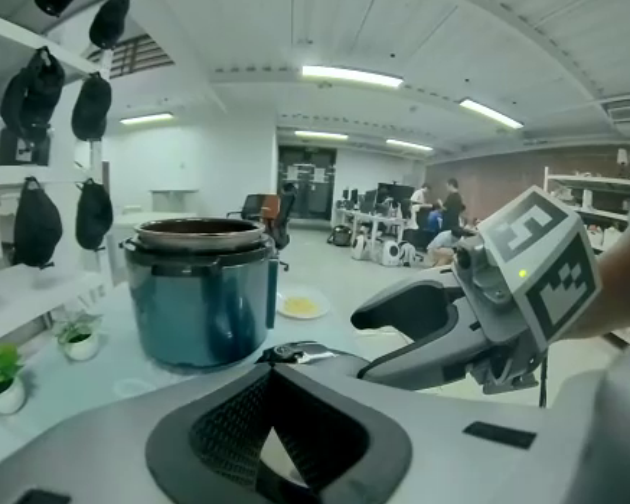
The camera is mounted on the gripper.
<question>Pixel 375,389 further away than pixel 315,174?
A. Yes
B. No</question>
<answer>B</answer>
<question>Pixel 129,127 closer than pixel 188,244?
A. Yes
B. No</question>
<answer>B</answer>
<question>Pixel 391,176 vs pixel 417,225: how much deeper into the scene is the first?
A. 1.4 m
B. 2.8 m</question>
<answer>A</answer>
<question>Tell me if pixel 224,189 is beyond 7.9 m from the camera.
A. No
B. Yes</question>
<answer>A</answer>
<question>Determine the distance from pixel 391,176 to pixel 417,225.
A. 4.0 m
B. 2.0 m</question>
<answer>B</answer>
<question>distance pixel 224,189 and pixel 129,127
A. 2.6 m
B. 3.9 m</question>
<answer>A</answer>
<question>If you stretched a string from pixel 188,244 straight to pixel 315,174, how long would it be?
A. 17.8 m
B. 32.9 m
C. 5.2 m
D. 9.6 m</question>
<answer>C</answer>
